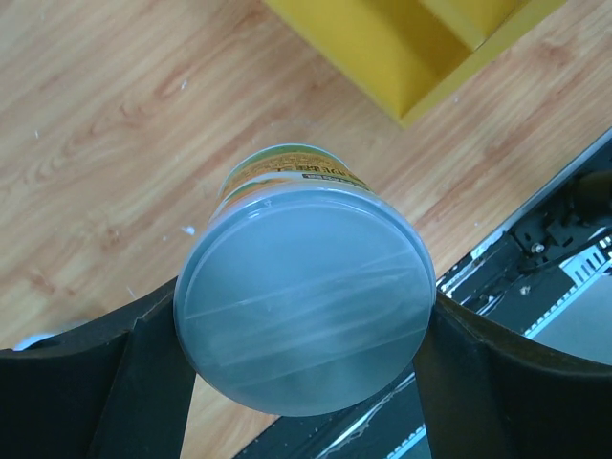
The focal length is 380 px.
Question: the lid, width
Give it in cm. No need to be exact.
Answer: 7 cm

